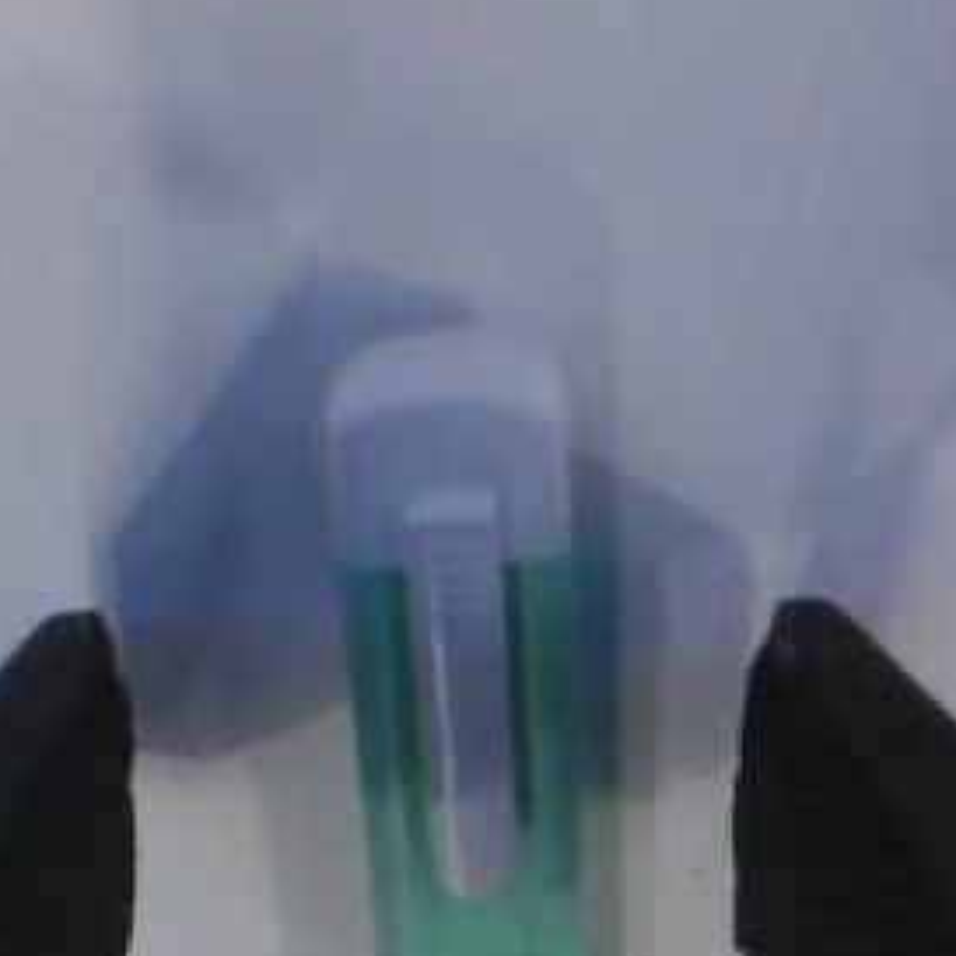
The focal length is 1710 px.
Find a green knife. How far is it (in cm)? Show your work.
Location: (467, 926)
Opposite edges: (360, 778), (587, 761)
Span in the image = sqrt((587 - 360)**2 + (778 - 761)**2) = 228 px
Actual span ~ 1.5 cm
Depth = focal length * actual span / span in the image = 1710 * 1.5 / 228 = 11.2 cm
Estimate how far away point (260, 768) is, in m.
0.129
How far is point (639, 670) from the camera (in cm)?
12.4
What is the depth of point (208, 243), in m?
0.111
